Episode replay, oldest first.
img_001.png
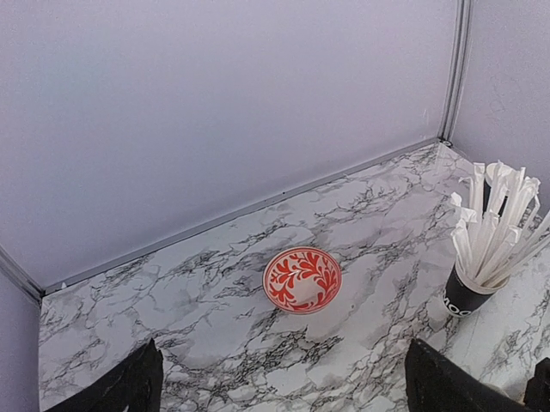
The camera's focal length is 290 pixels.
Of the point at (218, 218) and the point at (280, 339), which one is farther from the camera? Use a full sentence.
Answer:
Comparing the point at (218, 218) and the point at (280, 339), the more distant object is the point at (218, 218).
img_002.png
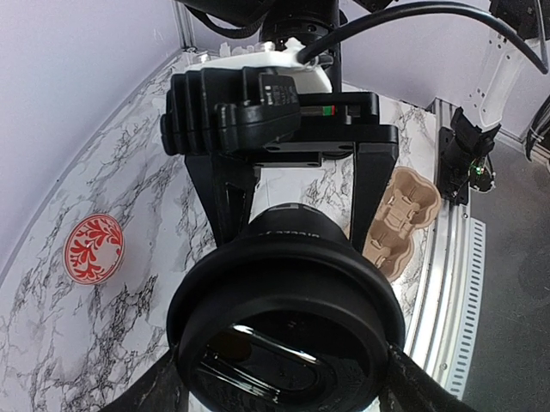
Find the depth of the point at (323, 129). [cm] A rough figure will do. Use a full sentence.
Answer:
Looking through the camera, the point at (323, 129) is about 14 cm away.
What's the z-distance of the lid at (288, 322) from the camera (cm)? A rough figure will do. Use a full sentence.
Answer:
The depth of the lid at (288, 322) is 8 cm.
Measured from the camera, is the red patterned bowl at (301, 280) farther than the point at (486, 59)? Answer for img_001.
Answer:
no
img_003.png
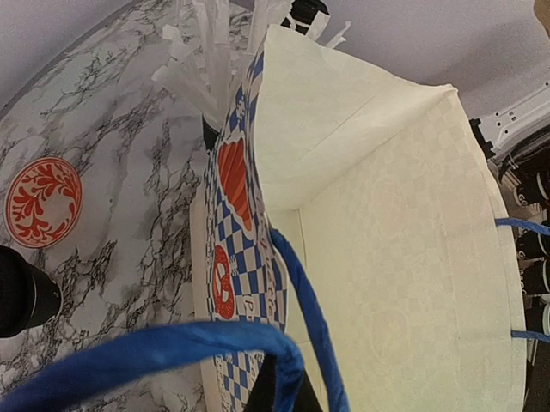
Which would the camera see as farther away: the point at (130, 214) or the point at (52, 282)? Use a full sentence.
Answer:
Between the point at (130, 214) and the point at (52, 282), the object deeper in the scene is the point at (130, 214).
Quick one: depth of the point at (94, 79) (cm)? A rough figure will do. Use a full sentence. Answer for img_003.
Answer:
Looking through the camera, the point at (94, 79) is about 39 cm away.
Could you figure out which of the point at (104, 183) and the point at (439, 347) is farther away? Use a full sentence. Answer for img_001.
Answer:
Given the point at (104, 183) and the point at (439, 347), the farther one from the lens is the point at (104, 183).
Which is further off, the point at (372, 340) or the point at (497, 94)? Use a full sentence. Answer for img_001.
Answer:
Out of the point at (372, 340) and the point at (497, 94), the one further from the camera is the point at (497, 94).
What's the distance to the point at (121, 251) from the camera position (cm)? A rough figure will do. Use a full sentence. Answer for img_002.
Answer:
The camera is separated from the point at (121, 251) by 39 cm.
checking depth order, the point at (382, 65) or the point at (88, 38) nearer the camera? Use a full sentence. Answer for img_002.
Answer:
Weighing the point at (382, 65) against the point at (88, 38) for camera distance, the nearer is the point at (88, 38).
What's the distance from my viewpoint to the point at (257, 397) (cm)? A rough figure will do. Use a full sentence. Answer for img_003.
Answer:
The point at (257, 397) lies at roughly 6 cm from the camera.
